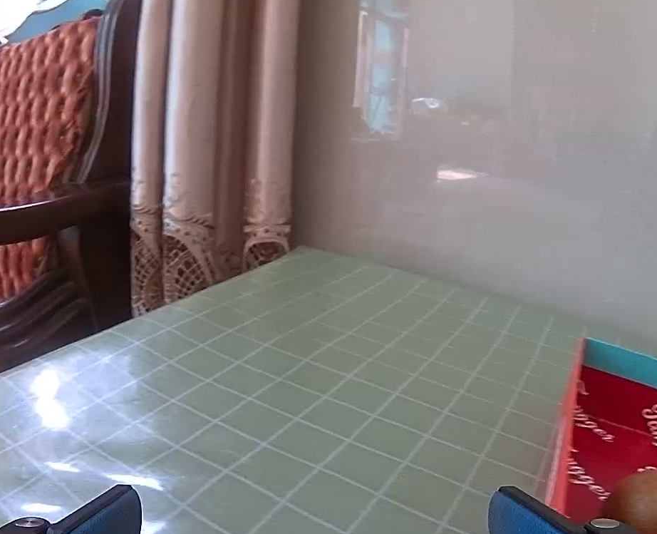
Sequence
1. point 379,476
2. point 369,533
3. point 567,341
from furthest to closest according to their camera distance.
1. point 567,341
2. point 379,476
3. point 369,533

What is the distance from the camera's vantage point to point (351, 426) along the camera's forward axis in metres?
0.309

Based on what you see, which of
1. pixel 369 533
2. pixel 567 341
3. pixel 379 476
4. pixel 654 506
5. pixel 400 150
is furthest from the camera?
pixel 400 150

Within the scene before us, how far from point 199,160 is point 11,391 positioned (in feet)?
1.273

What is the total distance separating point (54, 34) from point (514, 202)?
2.515 ft

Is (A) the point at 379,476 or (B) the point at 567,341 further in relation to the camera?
(B) the point at 567,341

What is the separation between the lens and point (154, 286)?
0.665 meters

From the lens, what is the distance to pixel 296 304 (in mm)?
488

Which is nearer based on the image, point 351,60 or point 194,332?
point 194,332

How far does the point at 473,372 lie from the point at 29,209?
533 mm

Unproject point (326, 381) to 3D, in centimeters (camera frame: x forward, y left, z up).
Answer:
(35.8, 0.2, -7.8)

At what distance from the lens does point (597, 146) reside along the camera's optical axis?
51.4cm

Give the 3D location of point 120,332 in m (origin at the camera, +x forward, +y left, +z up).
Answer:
(0.398, 0.164, -0.048)

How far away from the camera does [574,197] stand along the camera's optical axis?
53.8cm

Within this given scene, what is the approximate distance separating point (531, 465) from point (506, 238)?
0.350 m

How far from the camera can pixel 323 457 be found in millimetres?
277

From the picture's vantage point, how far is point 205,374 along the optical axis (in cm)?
35.3

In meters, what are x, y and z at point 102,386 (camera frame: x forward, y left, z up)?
(0.323, 0.149, -0.075)

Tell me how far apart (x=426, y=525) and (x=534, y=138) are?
454mm

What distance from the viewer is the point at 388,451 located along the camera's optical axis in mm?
287

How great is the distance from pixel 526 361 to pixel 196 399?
0.866 ft

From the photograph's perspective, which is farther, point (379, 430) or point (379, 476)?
point (379, 430)

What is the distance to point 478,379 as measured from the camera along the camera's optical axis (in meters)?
0.379
